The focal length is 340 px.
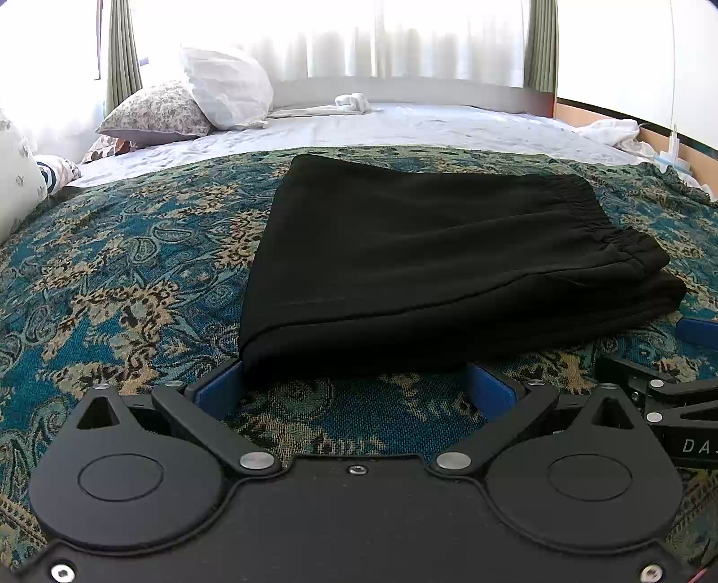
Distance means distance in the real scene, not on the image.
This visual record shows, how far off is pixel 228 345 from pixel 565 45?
1807 millimetres

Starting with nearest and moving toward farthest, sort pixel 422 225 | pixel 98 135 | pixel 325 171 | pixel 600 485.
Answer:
pixel 600 485
pixel 422 225
pixel 325 171
pixel 98 135

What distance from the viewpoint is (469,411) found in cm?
12.8

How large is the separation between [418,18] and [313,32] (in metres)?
0.502

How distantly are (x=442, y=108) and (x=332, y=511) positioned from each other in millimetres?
1506

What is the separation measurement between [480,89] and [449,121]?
30.89 inches

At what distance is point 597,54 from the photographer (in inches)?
34.38

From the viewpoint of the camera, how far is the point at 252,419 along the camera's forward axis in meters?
0.126

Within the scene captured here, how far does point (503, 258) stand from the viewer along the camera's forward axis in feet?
0.655

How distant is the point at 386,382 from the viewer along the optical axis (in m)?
0.143

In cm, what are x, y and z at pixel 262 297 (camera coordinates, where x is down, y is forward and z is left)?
(0.7, 16.2, 4.7)

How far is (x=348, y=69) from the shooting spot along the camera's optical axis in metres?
1.339

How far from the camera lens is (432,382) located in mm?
142

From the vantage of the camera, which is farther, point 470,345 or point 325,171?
point 325,171

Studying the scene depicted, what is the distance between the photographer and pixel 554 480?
0.156ft

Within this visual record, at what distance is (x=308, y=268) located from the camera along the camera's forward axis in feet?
0.609

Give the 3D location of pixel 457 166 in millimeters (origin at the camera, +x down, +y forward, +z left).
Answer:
(-170, 453, -146)

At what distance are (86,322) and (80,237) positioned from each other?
8.24 inches

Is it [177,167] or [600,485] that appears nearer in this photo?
[600,485]

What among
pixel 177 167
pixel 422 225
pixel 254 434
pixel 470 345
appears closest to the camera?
pixel 254 434

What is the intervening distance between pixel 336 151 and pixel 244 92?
0.616 metres

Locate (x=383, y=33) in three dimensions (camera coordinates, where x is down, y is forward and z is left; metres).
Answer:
(-1.159, 1.245, -0.126)

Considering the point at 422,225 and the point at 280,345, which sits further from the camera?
the point at 422,225
